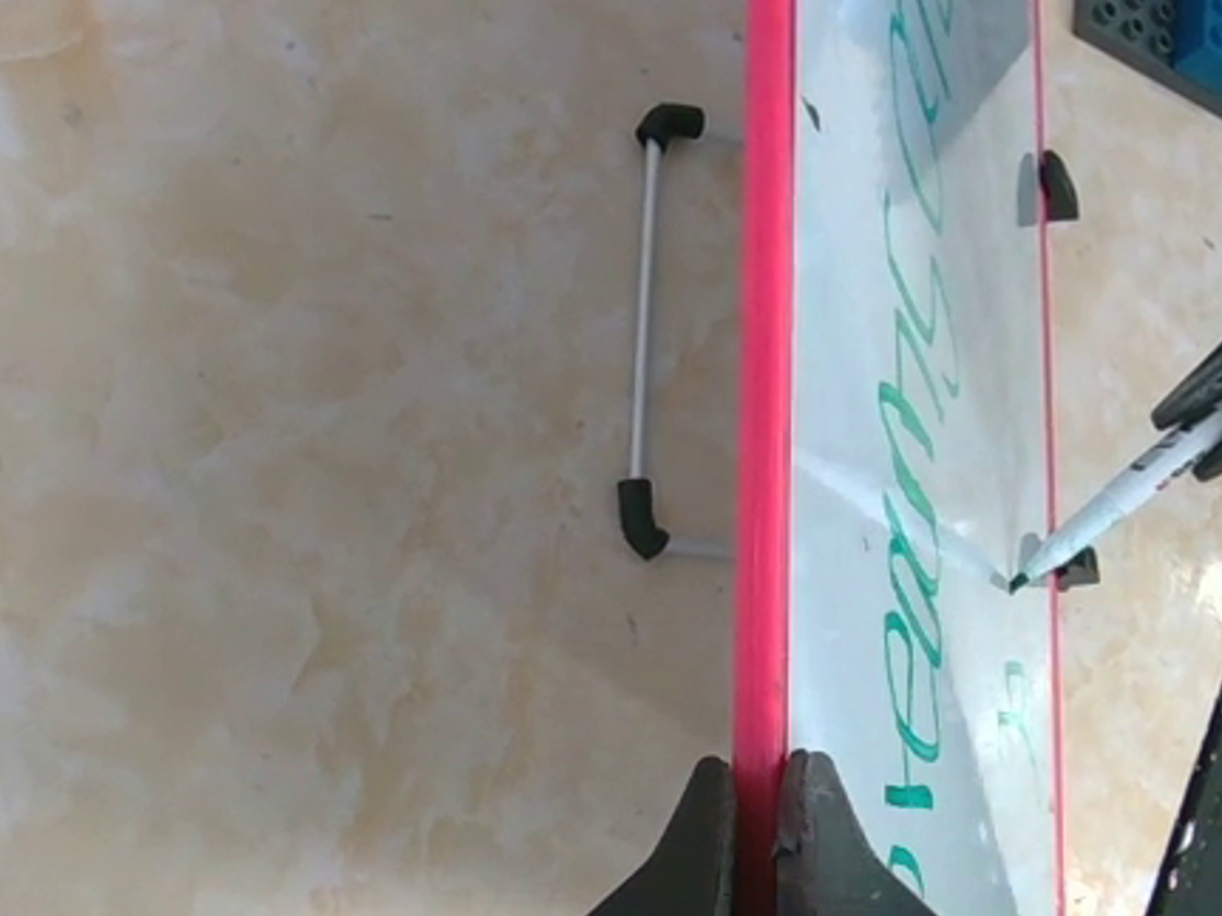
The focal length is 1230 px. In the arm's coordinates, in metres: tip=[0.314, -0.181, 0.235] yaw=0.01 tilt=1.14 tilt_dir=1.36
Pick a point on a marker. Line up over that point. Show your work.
Marker: at (1192, 440)
Spot straight below the gripper: (429, 851)
Offset right in the image ~ 0.152 m
Offset up in the image ~ 0.097 m
Image right, in the arm's axes = (cos(yaw), sin(yaw)) = (cos(0.01), sin(0.01)) = (1.000, 0.010)
Image up, in the arm's axes = (-sin(yaw), cos(yaw)) = (-0.010, 1.000)
Move = offset right * image right + offset up * image up = 0.152 * (1.000, 0.010) + 0.097 * (-0.010, 1.000) = (0.151, 0.099) m
Target = tip + move = (0.314, -0.181) + (0.151, 0.099) = (0.465, -0.082) m
Length of the move = sqrt(0.151**2 + 0.099**2) = 0.181 m
Lined up before moving (within 0.02 m)? 0.181 >= 0.02, so no
